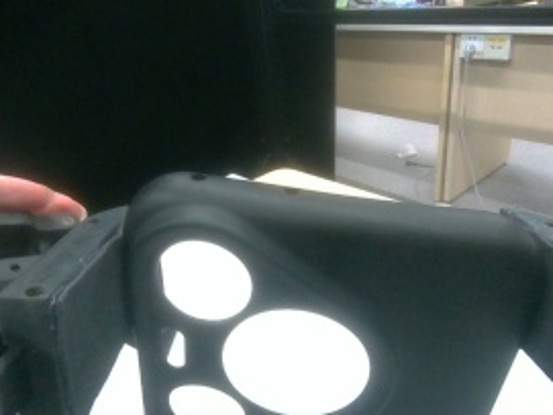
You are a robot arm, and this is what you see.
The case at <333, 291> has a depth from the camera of 0.082 m.
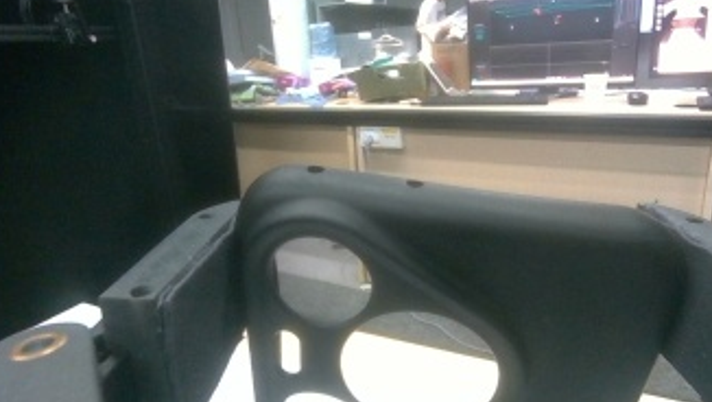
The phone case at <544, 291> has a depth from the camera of 0.080 m.
